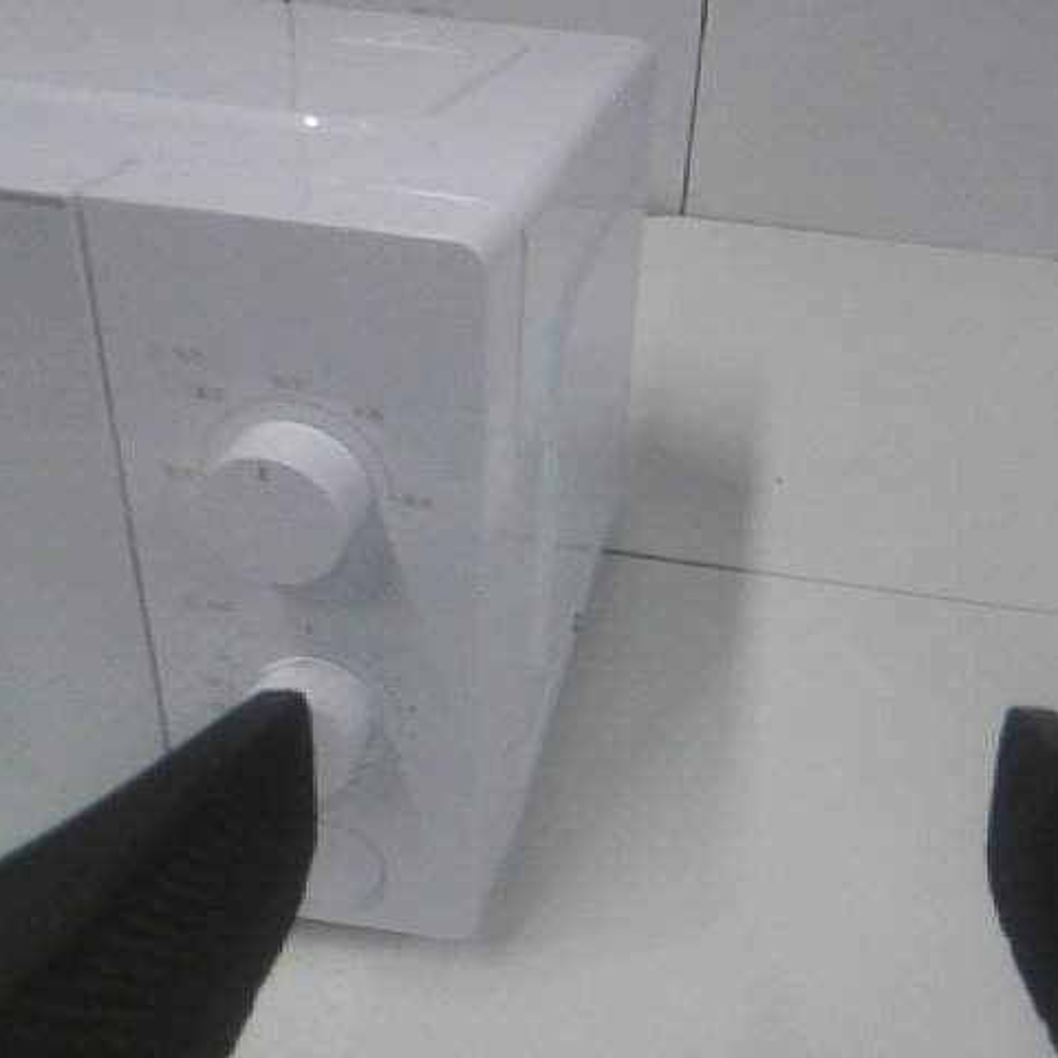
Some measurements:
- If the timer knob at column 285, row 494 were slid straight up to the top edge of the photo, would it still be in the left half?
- Yes.
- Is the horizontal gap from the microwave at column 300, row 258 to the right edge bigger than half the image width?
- Yes.
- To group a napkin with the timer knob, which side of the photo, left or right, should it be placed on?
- Left.
